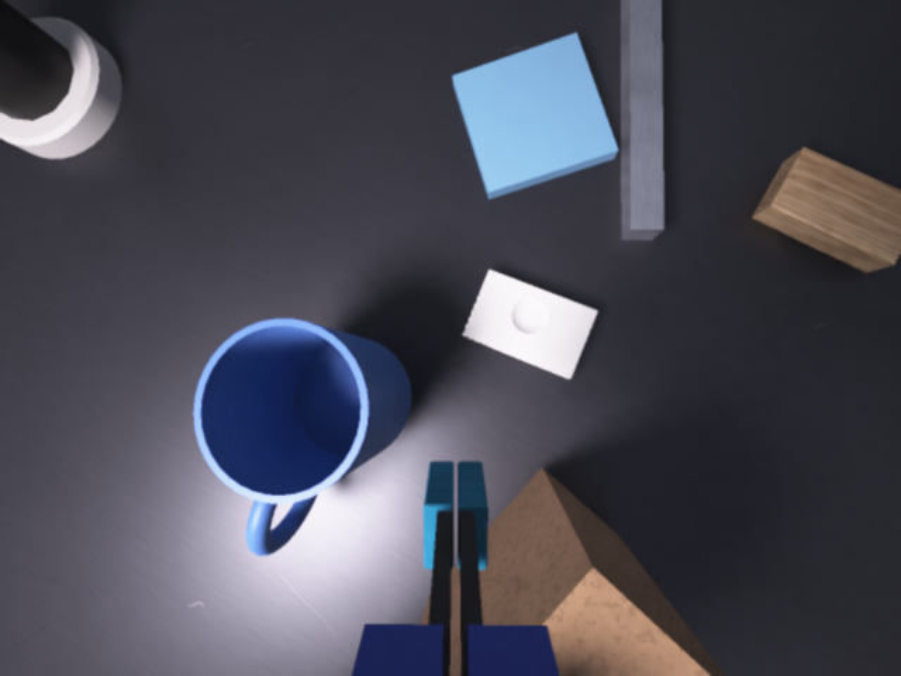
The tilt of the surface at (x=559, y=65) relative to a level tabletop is 0°.
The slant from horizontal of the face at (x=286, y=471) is 90°.
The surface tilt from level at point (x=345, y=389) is 0°.
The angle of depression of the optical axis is 82°.
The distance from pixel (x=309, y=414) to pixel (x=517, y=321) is 13.6 centimetres.
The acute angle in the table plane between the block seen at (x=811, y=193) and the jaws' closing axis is 30°.
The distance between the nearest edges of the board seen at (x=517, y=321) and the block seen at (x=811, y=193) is 10.3 centimetres.
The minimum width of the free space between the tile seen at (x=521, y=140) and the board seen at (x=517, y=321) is 4.6 centimetres.
